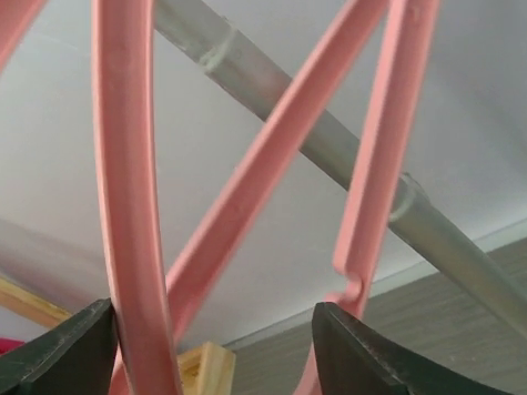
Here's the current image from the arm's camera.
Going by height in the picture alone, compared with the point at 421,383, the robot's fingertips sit higher.
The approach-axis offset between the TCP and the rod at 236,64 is 10.2 cm.
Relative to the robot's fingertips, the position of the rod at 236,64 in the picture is higher.
